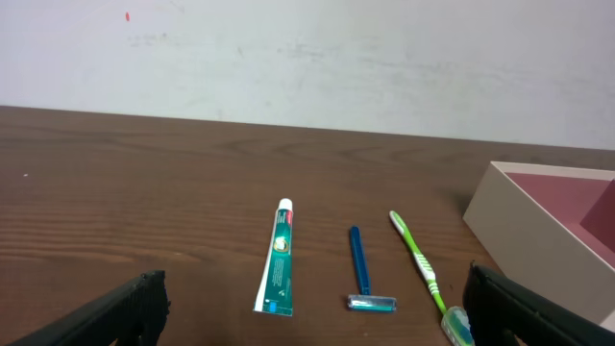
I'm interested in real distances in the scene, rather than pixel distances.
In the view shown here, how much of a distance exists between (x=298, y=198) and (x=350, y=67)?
28.1 cm

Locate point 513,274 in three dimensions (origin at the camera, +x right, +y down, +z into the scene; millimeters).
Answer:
(219, 108, 332)

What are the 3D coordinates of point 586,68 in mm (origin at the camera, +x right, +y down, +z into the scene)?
(547, -208, 611)

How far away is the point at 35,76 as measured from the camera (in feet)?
1.709

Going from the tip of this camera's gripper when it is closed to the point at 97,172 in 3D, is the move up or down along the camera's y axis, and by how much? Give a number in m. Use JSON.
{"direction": "up", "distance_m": 0.036}

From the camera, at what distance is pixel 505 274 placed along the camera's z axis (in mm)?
343

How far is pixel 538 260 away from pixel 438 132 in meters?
0.400

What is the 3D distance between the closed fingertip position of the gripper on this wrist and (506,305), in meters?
0.053

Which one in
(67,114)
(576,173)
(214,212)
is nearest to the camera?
(214,212)

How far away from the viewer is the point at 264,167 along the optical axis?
1.558 ft

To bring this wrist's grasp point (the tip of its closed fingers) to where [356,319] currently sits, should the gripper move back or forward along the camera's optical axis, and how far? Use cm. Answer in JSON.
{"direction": "forward", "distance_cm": 18.0}

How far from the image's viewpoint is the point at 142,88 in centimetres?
54.9

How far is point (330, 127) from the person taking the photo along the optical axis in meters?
0.626

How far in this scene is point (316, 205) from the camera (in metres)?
0.411

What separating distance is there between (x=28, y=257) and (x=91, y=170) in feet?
0.503

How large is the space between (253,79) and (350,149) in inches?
8.45

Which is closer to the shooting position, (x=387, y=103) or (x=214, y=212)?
(x=214, y=212)

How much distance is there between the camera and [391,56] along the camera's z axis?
1.840ft

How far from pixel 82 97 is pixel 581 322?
68.7 centimetres

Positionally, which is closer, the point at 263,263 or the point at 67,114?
the point at 263,263

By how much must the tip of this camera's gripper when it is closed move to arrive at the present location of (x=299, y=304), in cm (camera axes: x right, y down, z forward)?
(-0.9, 8.4, 18.6)

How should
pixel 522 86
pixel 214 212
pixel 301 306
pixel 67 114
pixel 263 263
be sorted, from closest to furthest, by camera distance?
1. pixel 301 306
2. pixel 263 263
3. pixel 214 212
4. pixel 67 114
5. pixel 522 86

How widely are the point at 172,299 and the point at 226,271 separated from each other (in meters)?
0.053

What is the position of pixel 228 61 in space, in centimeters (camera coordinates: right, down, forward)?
(-14.1, -19.5, 53.8)

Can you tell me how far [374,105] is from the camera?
0.609 meters

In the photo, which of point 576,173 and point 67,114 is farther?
point 67,114

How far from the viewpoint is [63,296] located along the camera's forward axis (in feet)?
0.848
